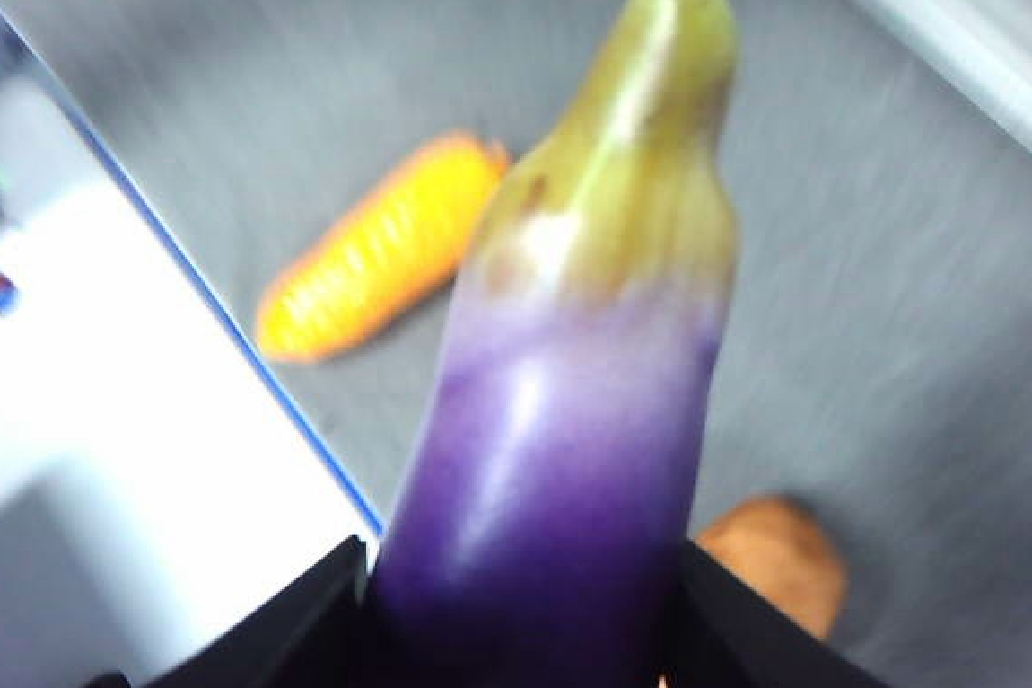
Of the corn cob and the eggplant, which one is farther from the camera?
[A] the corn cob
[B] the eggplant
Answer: [A] the corn cob
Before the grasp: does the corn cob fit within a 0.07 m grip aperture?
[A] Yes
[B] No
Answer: [A] Yes
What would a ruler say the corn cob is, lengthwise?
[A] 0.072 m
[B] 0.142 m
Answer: [B] 0.142 m
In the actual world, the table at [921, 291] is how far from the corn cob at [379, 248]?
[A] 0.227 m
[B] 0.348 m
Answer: [A] 0.227 m
